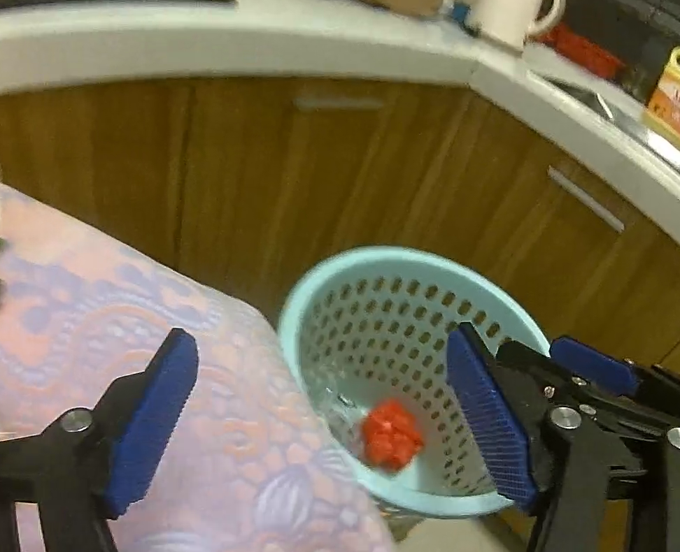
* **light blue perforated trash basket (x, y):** (380,293)
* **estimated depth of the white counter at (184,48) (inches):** 13.0
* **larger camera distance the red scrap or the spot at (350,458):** red scrap
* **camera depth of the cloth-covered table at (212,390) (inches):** 8.4
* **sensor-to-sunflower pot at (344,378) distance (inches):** not in this picture
